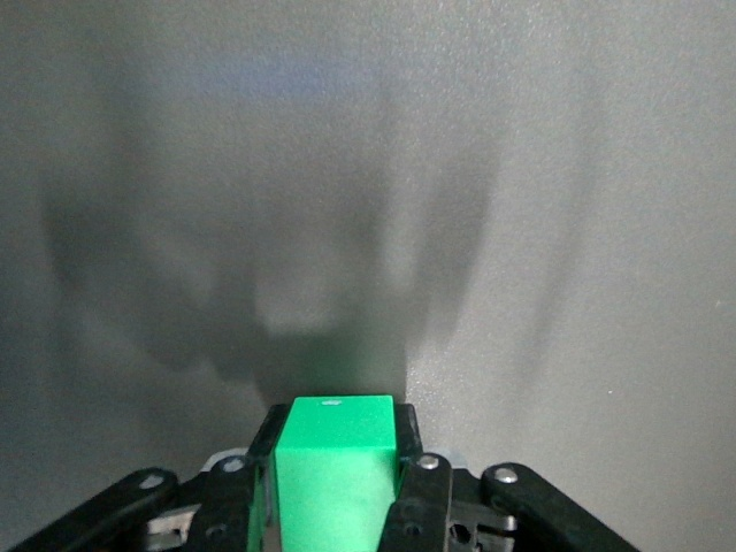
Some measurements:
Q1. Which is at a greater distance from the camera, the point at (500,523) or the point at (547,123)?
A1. The point at (547,123) is deeper.

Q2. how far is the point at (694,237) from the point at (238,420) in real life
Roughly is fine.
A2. ~17 cm

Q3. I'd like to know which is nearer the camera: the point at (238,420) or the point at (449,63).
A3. The point at (449,63).

